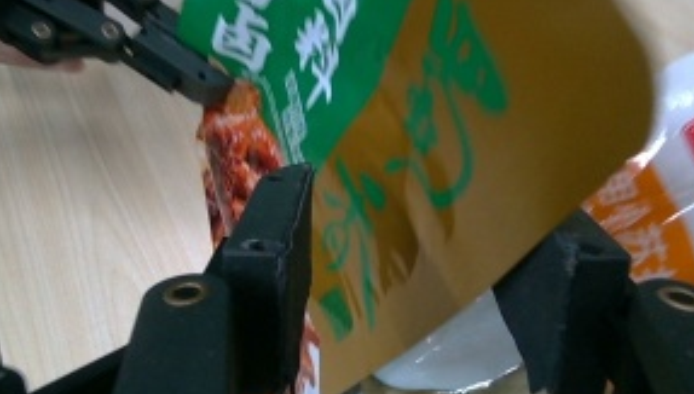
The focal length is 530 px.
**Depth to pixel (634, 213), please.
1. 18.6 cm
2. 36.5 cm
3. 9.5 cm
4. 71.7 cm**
1

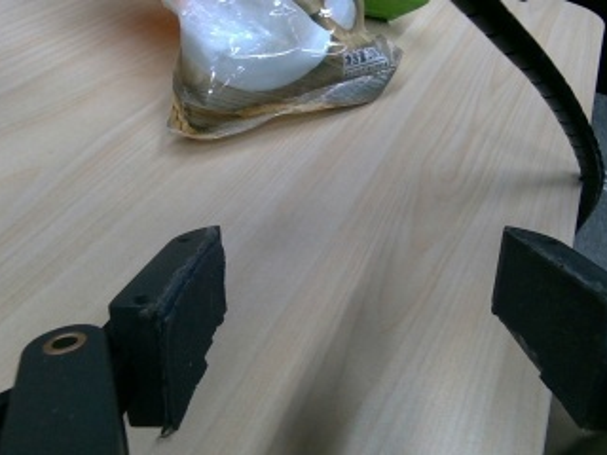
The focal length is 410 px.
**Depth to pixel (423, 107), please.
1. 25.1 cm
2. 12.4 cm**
1

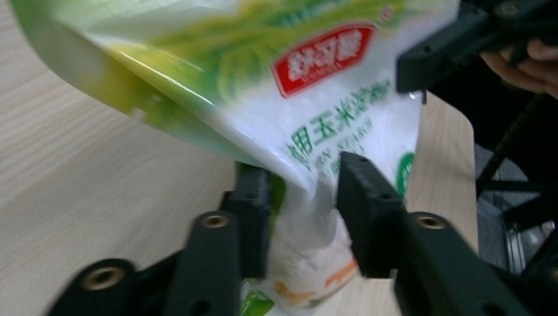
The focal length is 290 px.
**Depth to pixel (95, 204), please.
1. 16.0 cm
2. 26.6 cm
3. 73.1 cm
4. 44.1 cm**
1

